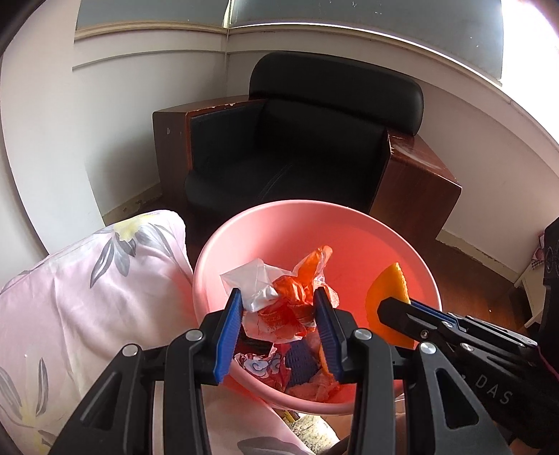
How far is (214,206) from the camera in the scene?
607 millimetres

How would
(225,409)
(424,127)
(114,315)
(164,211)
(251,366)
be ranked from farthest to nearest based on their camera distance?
(424,127) → (164,211) → (251,366) → (114,315) → (225,409)

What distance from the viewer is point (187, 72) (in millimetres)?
929

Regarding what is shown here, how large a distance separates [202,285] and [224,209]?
46.0cm

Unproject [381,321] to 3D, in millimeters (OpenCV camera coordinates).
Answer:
(67, 60, 124)

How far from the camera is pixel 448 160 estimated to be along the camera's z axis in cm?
85.2

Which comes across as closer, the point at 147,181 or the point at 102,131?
the point at 102,131

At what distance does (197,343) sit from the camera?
71mm

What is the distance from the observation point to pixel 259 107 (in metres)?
0.867

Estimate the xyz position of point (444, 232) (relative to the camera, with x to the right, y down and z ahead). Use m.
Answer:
(1.003, 0.016, 1.073)

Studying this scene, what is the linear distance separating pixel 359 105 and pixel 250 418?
991mm

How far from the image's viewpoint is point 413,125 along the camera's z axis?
721 millimetres

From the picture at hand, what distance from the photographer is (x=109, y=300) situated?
0.524 feet

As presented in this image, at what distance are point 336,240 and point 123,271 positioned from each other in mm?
253

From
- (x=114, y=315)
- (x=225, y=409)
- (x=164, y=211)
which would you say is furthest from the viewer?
(x=164, y=211)

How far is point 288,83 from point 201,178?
61.8cm

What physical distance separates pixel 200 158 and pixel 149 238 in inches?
21.17

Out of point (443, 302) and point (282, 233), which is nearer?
point (282, 233)

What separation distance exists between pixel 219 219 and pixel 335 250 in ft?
1.397

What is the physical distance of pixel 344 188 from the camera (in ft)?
2.205

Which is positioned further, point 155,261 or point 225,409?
point 155,261

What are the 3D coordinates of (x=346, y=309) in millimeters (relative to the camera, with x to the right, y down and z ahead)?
(99, 119, 299)

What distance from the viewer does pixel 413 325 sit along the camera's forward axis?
0.100m
